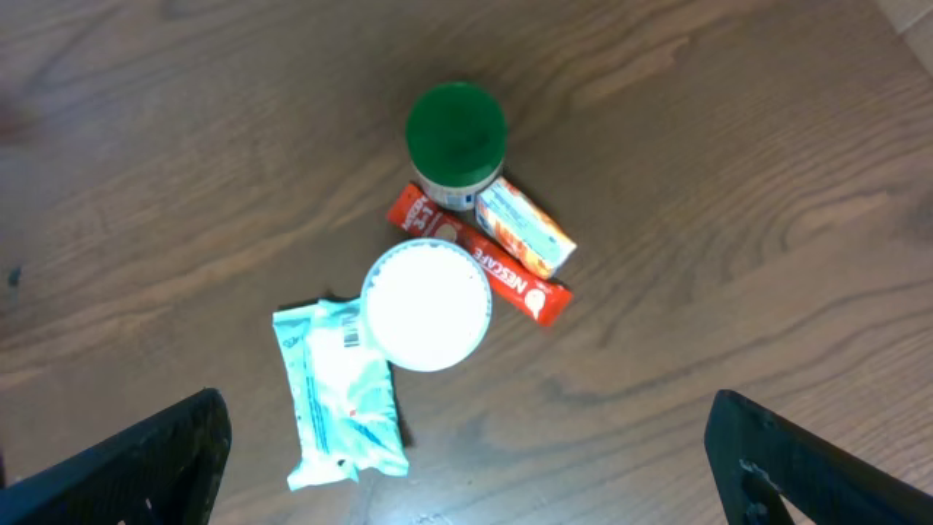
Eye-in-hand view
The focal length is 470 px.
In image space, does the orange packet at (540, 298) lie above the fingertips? Yes.
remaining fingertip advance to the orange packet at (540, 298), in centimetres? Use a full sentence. Counting only the direction the gripper points, the orange packet at (540, 298) is ahead of the jaw tips by 23.8 centimeters.
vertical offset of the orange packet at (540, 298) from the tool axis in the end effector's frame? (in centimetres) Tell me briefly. Move the gripper 10.1 centimeters down.
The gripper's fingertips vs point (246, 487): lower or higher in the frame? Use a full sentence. In the frame, the gripper's fingertips appear higher than point (246, 487).
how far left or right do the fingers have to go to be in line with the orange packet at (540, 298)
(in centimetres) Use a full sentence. Measured sideways from the fingers, the position of the orange packet at (540, 298) is 5.6 centimeters to the right.
